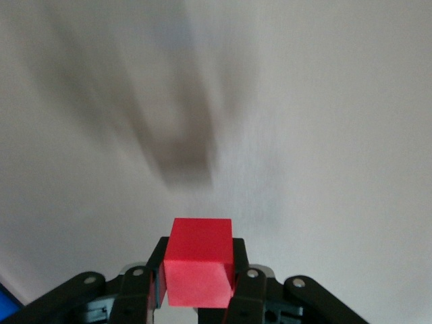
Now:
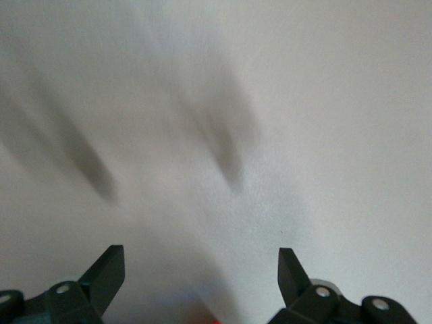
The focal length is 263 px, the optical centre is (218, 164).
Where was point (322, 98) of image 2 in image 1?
[383, 73]
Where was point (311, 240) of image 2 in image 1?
[324, 215]
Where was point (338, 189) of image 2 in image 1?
[366, 170]
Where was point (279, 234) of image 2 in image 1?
[296, 203]
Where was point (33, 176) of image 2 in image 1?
[71, 91]
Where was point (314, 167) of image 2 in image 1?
[351, 143]
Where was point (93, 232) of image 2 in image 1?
[119, 163]
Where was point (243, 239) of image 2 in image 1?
[261, 200]
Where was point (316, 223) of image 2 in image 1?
[335, 199]
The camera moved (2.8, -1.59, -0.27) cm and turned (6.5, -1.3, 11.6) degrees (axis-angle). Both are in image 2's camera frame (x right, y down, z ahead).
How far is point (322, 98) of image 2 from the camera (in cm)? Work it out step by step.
Match in image 1: (383, 73)
Lens distortion: small
Corrected for the turn = (383, 73) rotated by (-6.5, 1.3, -11.6) degrees = (366, 73)
Shift in x = 366 - 322 = 44 px
Pixels from centre = 366 - 218 = 148 px
Depth = (focal length · move right - pixels from centre · move ahead) / shift = (263 · 2.8 - 148 · (-0.27)) / 44 = (736.4 - (-39.96)) / 44 = 776.36 / 44 = 17.6 cm
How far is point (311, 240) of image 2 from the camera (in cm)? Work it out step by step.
Match in image 1: (324, 215)
Lens distortion: small
Corrected for the turn = (324, 215) rotated by (-6.5, 1.3, -11.6) degrees = (345, 223)
Shift in x = 345 - 311 = 34 px
Pixels from centre = 345 - 218 = 127 px
Depth = (focal length · move right - pixels from centre · move ahead) / shift = (263 · 2.8 - 127 · (-0.27)) / 34 = (736.4 - (-34.29)) / 34 = 770.69 / 34 = 22.7 cm
